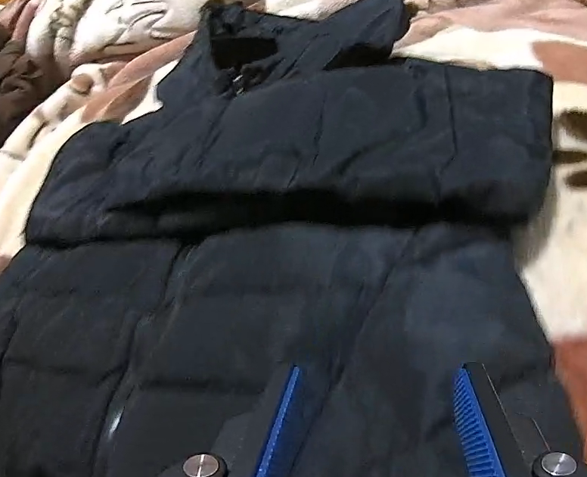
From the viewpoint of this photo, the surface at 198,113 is 0.41m away.
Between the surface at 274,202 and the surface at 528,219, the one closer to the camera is the surface at 528,219.
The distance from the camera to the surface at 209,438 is 0.22m.
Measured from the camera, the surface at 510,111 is 0.30m away.
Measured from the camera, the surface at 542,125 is 0.30m away.
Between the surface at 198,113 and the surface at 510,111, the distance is 0.27m.
